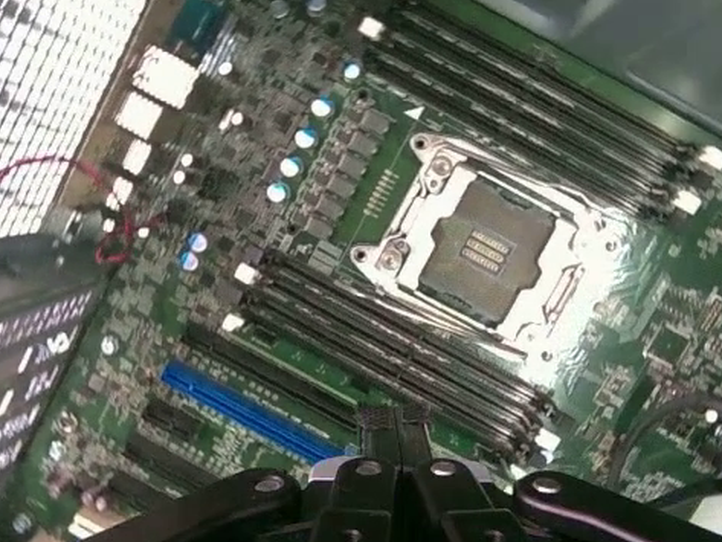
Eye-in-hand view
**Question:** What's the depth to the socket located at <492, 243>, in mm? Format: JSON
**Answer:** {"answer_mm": 263}

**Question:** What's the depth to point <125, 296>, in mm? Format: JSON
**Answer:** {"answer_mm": 280}

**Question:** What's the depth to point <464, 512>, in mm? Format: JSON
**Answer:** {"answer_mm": 93}

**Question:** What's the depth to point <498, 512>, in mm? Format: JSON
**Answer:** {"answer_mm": 92}

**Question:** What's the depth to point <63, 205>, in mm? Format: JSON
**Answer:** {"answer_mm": 244}

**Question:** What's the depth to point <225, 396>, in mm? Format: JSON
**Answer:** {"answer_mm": 273}

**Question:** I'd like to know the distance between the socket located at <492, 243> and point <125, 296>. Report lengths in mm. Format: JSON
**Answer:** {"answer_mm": 169}

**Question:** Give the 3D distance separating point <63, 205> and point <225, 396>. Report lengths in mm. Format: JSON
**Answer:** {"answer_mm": 107}

